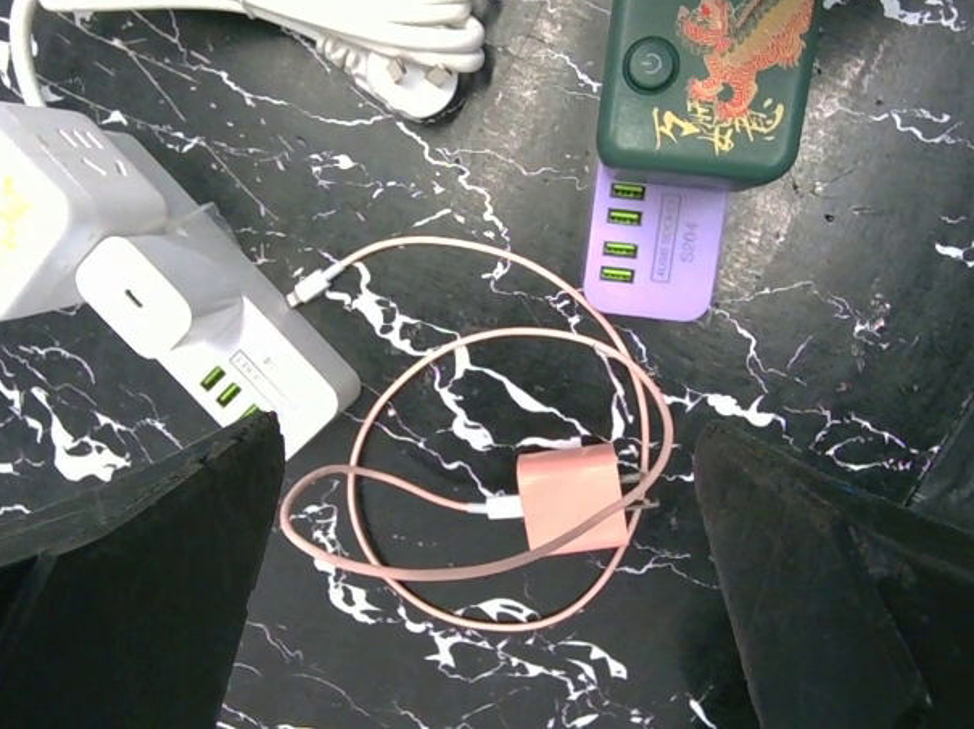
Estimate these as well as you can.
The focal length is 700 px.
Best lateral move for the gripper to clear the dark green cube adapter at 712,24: left.
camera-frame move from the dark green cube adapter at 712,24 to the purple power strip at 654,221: 0 millimeters to the left, 41 millimeters down and 70 millimeters forward
